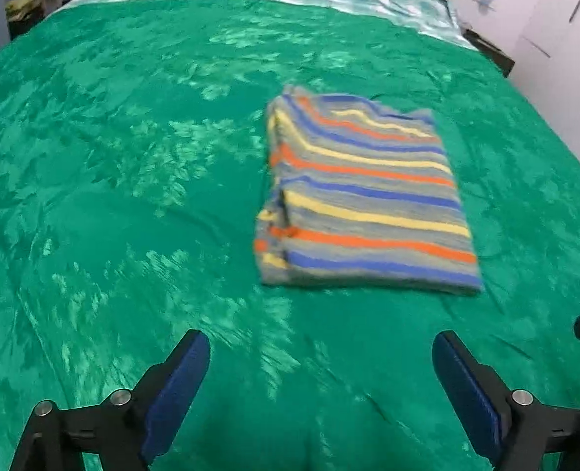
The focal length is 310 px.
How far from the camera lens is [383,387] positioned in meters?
0.18

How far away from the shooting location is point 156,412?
0.07 metres

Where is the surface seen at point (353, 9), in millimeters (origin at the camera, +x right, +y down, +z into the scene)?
(202, -814, 859)

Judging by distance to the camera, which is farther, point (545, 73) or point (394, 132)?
point (545, 73)

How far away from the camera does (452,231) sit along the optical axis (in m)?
0.26

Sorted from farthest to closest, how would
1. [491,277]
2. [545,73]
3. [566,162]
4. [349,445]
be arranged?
[545,73] > [566,162] > [491,277] > [349,445]

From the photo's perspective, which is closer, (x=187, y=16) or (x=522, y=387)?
(x=522, y=387)

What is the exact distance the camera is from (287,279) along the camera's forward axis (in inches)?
8.42

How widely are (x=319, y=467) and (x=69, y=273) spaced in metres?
0.22

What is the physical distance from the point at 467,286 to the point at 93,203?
333mm

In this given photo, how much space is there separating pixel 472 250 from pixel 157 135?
331 millimetres

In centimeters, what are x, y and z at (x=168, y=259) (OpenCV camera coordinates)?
(-8.9, 1.7, 21.2)

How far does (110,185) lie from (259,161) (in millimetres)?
143

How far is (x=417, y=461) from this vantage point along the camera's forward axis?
150 millimetres

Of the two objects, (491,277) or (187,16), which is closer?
(491,277)

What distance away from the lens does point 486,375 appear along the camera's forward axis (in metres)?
0.07

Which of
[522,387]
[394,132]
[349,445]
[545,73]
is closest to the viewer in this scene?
[349,445]

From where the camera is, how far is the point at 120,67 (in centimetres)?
38.4

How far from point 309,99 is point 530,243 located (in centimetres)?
33.0

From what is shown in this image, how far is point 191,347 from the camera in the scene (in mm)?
100

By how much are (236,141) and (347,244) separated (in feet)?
0.51

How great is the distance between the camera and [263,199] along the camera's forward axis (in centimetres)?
26.0

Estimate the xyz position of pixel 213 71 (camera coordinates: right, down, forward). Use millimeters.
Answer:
(-113, -232, 384)
